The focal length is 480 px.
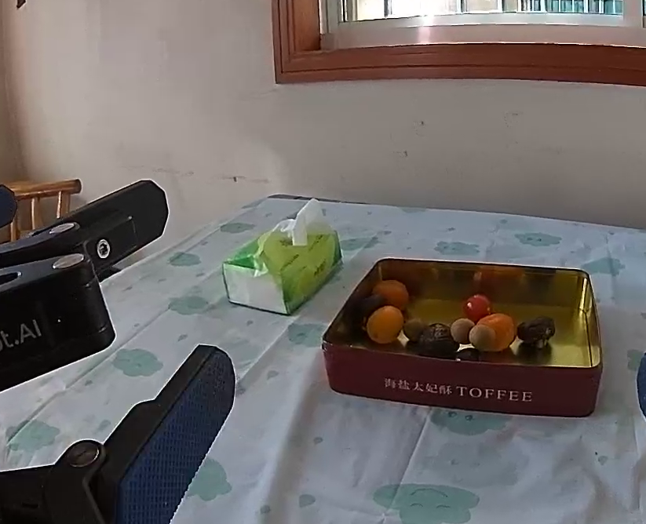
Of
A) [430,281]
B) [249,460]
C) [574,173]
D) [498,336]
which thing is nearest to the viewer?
[249,460]

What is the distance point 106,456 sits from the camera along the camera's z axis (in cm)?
8.1

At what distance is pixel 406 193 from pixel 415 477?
738 mm

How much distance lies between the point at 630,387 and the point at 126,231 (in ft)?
1.326

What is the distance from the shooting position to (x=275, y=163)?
1180mm

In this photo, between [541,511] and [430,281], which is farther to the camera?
[430,281]

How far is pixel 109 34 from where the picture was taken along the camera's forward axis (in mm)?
1445

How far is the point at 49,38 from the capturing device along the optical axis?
175.9 centimetres

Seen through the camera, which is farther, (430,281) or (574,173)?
(574,173)

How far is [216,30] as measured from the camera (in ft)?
3.741

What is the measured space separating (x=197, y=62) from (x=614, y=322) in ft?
3.907

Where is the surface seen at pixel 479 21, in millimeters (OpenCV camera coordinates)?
(299, -484, 845)

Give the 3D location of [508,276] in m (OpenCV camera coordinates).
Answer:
(0.198, 0.018, 0.494)

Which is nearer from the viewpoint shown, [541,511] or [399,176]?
[541,511]

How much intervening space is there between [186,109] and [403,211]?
0.813 meters

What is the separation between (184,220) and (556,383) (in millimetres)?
1348

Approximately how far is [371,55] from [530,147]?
367 mm

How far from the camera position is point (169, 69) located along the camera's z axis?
4.279 feet

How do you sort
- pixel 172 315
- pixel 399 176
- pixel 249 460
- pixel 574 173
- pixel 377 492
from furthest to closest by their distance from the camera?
pixel 399 176
pixel 574 173
pixel 172 315
pixel 249 460
pixel 377 492

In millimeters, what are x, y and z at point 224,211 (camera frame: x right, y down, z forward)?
(-287, -138, 1367)

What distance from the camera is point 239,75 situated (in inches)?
45.03

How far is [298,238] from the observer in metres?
0.574

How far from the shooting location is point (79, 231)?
112 mm
